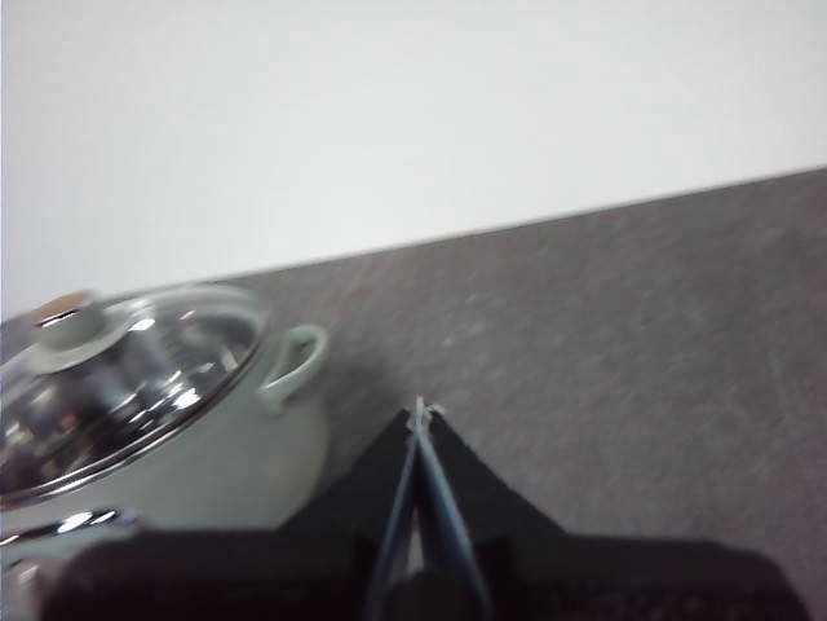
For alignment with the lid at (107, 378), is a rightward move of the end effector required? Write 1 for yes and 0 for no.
0
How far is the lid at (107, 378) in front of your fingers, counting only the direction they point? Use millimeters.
282 mm
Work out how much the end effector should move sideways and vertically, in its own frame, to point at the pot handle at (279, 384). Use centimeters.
9.0 cm to the left / 10.4 cm down
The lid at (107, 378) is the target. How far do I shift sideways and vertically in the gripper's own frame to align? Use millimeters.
240 mm to the left / 138 mm down
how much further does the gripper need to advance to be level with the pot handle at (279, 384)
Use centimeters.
20.9 cm
